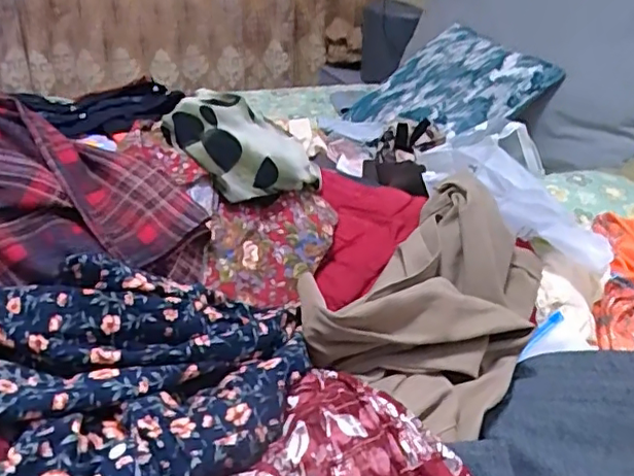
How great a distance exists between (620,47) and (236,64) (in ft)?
4.104

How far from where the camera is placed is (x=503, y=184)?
80.7cm

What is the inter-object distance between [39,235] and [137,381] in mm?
218

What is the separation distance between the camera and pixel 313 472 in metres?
0.481

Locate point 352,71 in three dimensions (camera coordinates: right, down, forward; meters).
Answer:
(0.138, -0.644, 2.382)

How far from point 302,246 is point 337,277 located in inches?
2.39

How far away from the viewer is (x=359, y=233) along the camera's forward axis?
0.815m

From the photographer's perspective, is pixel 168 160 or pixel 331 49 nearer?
pixel 168 160

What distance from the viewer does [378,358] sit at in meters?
0.607

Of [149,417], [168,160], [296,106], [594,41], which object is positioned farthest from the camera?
[296,106]

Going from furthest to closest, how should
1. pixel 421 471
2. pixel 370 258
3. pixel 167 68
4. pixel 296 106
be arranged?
pixel 167 68
pixel 296 106
pixel 370 258
pixel 421 471

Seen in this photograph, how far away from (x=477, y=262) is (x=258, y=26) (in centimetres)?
179.9

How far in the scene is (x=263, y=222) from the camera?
0.719 m

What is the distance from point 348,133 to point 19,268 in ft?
2.670

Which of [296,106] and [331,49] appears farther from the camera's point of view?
[331,49]

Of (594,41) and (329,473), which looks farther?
(594,41)

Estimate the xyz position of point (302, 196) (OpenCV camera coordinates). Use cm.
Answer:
(-1.9, -5.3, 78.2)

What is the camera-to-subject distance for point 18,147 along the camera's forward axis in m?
0.663

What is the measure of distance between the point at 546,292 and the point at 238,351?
40.2 cm

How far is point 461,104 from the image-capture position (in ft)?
4.476

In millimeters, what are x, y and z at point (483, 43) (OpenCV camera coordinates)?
(392, -457, 1449)

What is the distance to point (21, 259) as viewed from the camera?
0.605m

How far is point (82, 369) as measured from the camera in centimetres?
51.6
